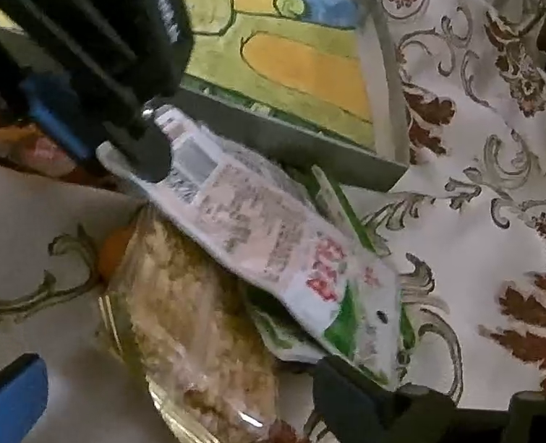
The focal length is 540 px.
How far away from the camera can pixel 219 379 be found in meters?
0.174

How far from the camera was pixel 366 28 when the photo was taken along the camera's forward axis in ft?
1.692

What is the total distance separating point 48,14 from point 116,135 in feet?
0.201

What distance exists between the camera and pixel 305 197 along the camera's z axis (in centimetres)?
33.7

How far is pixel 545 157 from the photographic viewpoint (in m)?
0.530

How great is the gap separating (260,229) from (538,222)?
35.0cm

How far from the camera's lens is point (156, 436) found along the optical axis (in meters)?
0.176

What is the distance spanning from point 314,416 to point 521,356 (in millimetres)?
149

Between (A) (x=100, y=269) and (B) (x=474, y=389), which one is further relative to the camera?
(B) (x=474, y=389)

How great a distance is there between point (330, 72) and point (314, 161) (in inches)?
5.30

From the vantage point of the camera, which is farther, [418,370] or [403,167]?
[403,167]

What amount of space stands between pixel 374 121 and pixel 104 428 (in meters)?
0.341

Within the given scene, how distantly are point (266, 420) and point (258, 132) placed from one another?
8.18 inches

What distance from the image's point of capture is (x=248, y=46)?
0.436m

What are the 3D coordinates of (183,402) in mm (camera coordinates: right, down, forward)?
(-27, 58, 163)

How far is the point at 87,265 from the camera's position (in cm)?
22.6

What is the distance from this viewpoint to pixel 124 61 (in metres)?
0.131

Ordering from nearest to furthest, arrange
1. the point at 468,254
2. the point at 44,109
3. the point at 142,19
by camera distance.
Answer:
the point at 142,19 < the point at 44,109 < the point at 468,254

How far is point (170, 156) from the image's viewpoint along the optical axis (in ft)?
0.662

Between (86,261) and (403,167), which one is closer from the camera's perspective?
(86,261)

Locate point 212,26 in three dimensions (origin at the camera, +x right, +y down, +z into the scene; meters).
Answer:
(-0.048, -0.166, 0.435)

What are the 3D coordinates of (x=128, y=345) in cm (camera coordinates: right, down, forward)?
(-4.5, 4.0, 16.3)

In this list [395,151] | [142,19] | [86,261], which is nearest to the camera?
[142,19]
